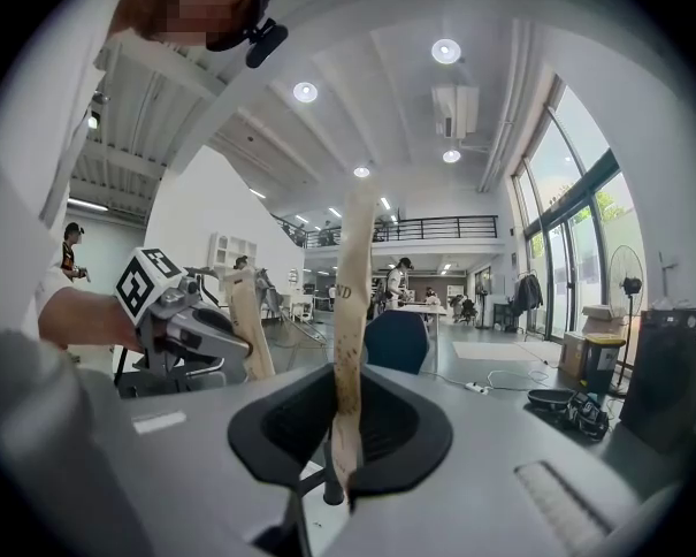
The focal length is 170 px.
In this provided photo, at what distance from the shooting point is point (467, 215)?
5150mm

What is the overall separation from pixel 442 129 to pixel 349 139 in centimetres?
314.2

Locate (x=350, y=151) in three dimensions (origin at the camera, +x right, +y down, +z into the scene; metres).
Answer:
(0.093, -4.757, 5.628)

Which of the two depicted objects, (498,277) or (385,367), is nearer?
(385,367)

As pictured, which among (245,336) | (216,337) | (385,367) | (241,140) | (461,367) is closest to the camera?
(216,337)

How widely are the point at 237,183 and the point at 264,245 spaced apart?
1639 millimetres

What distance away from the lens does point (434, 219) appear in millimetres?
5612

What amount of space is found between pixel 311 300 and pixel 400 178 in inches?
225.01

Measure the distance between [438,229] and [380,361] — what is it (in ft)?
19.23

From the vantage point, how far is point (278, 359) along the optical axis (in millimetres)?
2037

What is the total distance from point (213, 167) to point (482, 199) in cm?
796.4

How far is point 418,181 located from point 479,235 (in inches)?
118.78

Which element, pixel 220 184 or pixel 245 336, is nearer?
pixel 245 336

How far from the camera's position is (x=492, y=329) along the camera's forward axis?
4.08m

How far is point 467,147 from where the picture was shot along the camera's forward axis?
3770 millimetres

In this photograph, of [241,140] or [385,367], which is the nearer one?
[385,367]

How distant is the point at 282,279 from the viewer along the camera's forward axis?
4.70 meters

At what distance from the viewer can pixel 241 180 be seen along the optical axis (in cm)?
340.4

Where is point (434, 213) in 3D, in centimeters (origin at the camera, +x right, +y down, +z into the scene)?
(312.9, -236.1, 570.0)

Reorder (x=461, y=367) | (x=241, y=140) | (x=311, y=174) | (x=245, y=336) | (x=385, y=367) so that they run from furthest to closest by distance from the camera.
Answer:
(x=311, y=174), (x=241, y=140), (x=461, y=367), (x=385, y=367), (x=245, y=336)

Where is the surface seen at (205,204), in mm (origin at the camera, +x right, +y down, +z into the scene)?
(-2815, -1474, 2688)

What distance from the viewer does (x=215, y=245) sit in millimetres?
2847

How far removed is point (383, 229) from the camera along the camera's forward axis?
21.777ft
